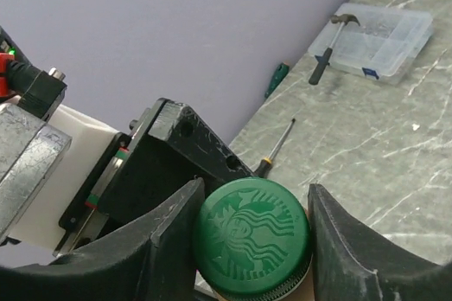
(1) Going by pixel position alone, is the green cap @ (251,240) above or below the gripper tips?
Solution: below
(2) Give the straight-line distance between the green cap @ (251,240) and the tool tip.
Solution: about 36 mm
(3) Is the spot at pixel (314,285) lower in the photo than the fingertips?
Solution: yes
